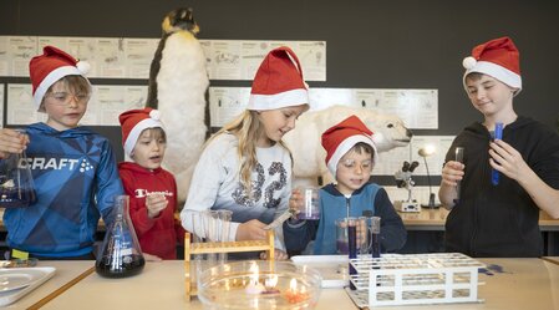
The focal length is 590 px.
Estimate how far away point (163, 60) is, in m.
2.782
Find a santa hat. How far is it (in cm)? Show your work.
Location: (279, 82)
Opposite edges: (265, 108), (293, 52)
Size in pixels = sqrt((293 - 265)^2 + (108 - 52)^2) = 63 px
Real size ≈ 21.2 cm
Distance from the camera = focal length * real size / size in pixels = 590 * 21.2 / 63 = 198.5 cm
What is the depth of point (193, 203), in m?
2.012
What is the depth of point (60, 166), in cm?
200.8
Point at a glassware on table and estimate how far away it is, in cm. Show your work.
Location: (120, 245)
Opposite edges: (118, 277), (122, 196)
Size in pixels = sqrt((122 - 118)^2 + (277 - 196)^2) = 81 px
Real size ≈ 22.4 cm
Distance from the camera = focal length * real size / size in pixels = 590 * 22.4 / 81 = 163.2 cm
